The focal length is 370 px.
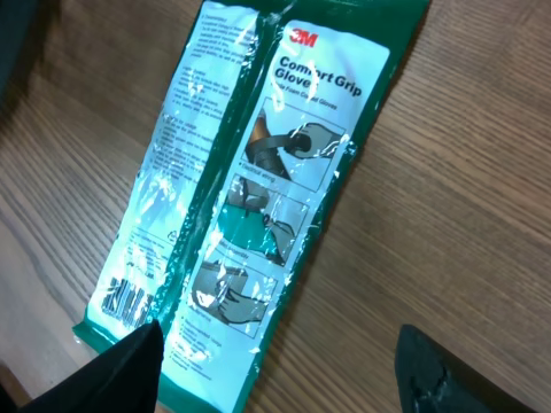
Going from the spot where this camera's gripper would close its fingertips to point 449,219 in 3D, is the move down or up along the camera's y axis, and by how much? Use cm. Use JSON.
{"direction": "up", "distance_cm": 2.8}

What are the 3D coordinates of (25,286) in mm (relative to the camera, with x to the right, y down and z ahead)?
(-217, 70, 324)

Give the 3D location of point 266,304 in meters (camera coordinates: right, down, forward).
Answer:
(-0.005, 0.058, 0.219)

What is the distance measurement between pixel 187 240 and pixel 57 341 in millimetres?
167

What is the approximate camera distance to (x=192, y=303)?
0.237m

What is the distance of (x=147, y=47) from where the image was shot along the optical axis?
0.898 ft

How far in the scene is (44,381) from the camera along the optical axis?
12.35 inches

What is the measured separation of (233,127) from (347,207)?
0.083 m

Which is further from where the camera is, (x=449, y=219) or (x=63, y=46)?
(x=63, y=46)

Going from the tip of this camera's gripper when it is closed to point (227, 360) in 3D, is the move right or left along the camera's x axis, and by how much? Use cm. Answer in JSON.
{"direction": "left", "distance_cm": 3.0}

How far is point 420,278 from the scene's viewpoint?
0.651ft

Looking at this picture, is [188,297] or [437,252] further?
[188,297]

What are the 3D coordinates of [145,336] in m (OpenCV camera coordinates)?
(-0.029, 0.029, 0.084)

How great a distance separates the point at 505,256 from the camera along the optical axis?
0.183m

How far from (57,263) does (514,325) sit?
0.324m

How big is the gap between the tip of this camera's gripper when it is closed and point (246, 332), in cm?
13.6

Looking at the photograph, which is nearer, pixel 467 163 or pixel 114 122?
pixel 467 163

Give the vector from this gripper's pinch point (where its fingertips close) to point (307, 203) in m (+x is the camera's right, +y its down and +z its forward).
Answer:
(0.017, -0.036, 0.117)

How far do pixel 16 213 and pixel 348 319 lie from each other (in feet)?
0.987

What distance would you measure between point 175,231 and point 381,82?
6.11 inches

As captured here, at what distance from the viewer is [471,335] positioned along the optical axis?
0.189 metres

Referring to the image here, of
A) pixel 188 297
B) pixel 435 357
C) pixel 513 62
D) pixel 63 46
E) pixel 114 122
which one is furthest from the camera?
pixel 63 46

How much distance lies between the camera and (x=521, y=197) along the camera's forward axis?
18.1 cm

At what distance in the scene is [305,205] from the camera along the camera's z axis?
0.212 meters

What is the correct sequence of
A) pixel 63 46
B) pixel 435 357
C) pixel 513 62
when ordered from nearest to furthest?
1. pixel 435 357
2. pixel 513 62
3. pixel 63 46

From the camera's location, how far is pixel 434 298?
196 millimetres

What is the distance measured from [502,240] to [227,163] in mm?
155
